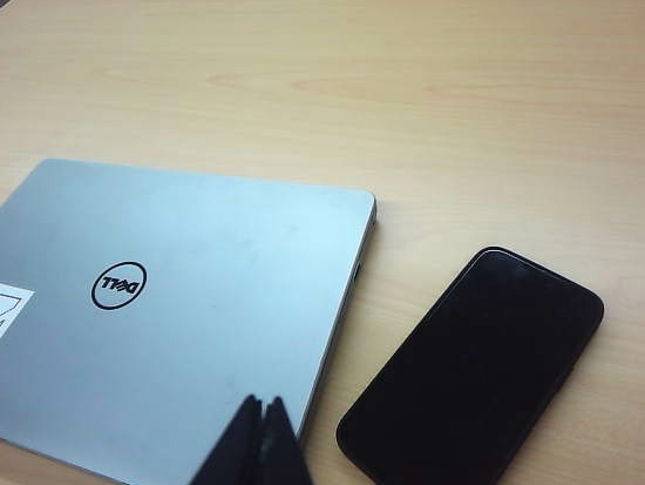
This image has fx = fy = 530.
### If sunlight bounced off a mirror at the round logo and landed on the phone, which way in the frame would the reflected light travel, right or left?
right

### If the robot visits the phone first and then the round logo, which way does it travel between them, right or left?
left

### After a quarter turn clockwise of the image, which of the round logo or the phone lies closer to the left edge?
the phone

